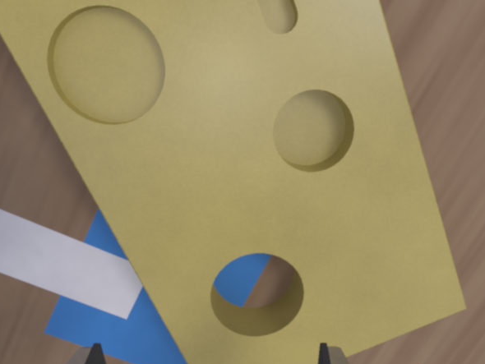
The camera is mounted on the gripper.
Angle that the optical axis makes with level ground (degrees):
74
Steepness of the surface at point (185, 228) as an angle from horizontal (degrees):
0
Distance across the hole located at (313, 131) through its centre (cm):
2.2
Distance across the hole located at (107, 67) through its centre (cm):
2.8
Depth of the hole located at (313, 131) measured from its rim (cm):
0.8
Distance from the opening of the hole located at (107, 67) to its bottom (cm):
0.4
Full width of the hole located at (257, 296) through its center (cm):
2.8
